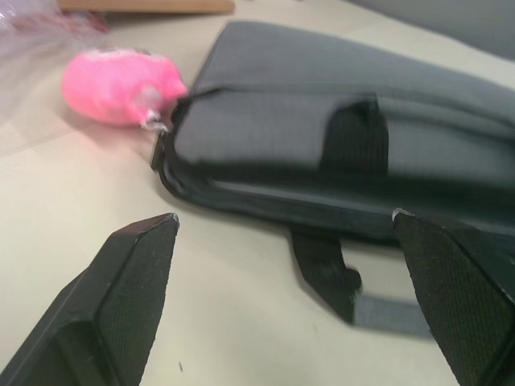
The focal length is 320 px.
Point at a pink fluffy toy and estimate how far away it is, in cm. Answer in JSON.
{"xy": [113, 86], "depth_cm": 23.2}
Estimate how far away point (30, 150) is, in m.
0.227
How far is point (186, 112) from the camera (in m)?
0.230
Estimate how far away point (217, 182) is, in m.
0.195
